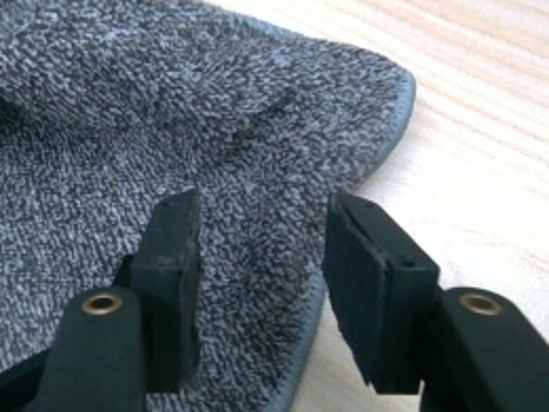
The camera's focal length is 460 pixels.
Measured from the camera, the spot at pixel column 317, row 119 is 13cm away.
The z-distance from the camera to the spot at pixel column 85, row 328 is 6cm.
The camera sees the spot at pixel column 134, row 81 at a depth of 13cm.
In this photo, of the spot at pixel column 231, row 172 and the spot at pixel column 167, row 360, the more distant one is the spot at pixel column 231, row 172.
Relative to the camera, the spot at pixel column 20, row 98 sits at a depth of 13cm.
